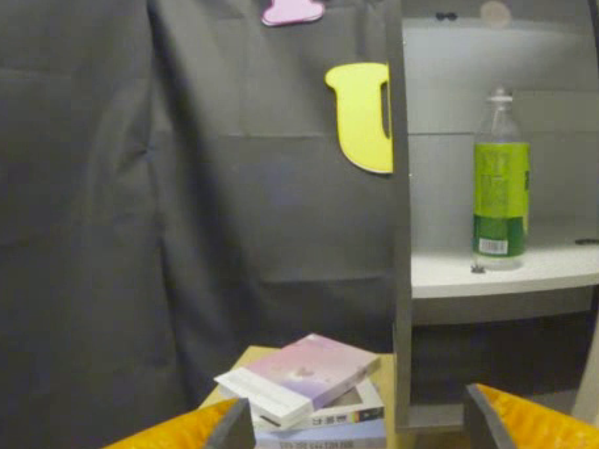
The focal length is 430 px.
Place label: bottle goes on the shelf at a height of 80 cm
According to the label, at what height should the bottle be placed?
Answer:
The bottle should be placed at a height of 80 cm.
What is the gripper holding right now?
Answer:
Nothing
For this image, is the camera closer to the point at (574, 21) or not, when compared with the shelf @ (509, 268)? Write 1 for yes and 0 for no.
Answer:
0
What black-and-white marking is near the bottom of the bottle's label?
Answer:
A barcode
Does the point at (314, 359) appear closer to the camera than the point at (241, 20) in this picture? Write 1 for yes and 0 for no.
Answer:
1
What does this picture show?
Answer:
A gripper's view of a few stacked books or boxes in front of a dark cloth, with a plastic bottle on a white shelf to the right.
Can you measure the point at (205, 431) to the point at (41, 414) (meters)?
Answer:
0.99 metres
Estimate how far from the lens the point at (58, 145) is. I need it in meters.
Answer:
0.86 metres
